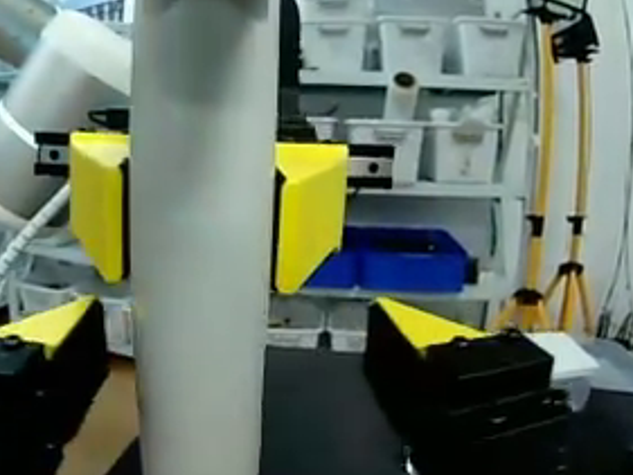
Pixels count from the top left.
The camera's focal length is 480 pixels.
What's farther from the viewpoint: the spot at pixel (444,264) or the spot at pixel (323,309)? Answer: spot at pixel (323,309)
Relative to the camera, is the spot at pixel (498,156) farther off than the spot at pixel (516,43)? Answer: yes
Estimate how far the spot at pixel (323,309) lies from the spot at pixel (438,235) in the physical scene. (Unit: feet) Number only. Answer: 2
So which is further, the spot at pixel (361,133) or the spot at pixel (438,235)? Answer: spot at pixel (438,235)
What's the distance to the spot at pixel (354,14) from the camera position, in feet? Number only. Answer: 6
